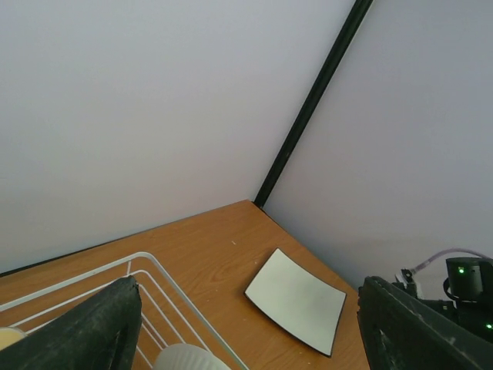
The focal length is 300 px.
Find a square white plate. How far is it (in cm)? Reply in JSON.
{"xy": [295, 298], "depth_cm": 70.9}
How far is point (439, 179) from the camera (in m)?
0.723
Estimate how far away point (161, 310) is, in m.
0.564
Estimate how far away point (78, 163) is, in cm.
49.5
